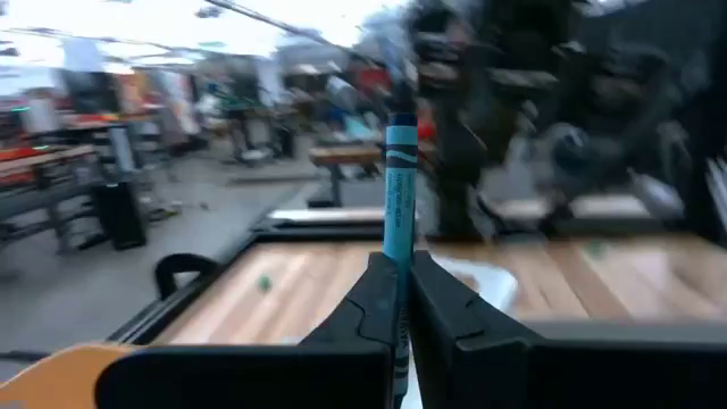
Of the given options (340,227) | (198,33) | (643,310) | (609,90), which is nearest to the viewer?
(609,90)

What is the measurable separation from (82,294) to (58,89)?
228.8cm

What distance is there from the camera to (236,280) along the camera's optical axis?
0.566 m

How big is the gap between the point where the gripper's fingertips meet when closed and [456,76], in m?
0.252

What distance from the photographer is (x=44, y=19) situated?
427.3cm

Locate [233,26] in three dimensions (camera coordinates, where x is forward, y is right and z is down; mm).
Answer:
(4783, -1734, -2367)

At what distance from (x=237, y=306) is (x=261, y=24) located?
5112mm

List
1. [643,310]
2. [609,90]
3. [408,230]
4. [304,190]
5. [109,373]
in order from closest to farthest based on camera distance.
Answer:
1. [109,373]
2. [408,230]
3. [609,90]
4. [643,310]
5. [304,190]

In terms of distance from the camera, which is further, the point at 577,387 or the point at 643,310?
the point at 643,310

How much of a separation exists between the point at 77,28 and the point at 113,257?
316.8 centimetres

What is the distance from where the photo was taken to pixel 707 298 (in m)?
0.421

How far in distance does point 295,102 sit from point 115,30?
7.648 feet

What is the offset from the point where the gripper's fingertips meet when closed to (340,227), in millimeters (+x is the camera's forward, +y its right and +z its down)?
(592, -59, 20)

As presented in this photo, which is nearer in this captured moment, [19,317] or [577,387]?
[577,387]

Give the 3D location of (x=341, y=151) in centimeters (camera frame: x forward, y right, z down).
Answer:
(172.2, -11.4, -26.1)

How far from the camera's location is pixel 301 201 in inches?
154.07

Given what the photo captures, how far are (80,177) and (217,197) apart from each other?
133.9 centimetres

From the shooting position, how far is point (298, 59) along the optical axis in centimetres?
490.8

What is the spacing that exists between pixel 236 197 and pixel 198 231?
0.998 metres

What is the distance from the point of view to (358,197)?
161.6 cm

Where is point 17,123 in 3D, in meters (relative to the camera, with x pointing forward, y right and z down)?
(2.869, -2.743, -0.663)

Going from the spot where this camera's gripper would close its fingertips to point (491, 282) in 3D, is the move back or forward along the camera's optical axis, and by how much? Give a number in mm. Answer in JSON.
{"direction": "forward", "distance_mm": 238}

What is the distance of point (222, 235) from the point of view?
10.426 ft

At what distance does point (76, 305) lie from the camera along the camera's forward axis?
2.264m

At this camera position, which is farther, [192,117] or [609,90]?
[192,117]

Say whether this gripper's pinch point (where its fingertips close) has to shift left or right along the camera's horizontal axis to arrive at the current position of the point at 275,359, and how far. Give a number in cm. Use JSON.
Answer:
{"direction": "left", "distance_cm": 1.9}

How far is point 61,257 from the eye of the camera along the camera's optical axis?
3028 millimetres
